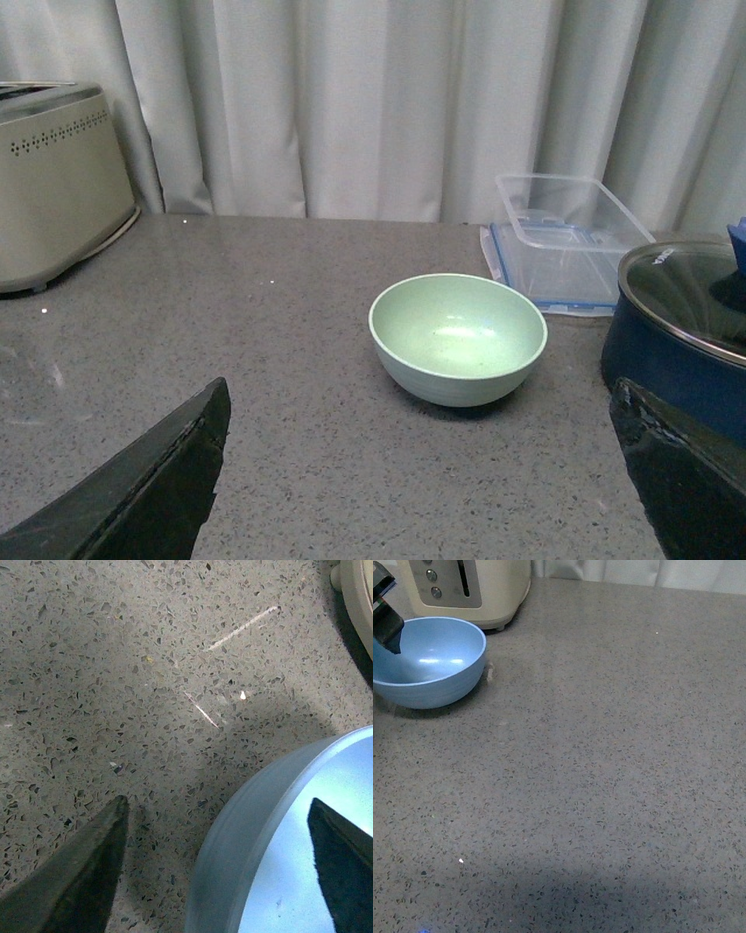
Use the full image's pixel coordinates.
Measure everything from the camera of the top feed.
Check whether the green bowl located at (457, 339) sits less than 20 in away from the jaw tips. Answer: Yes.
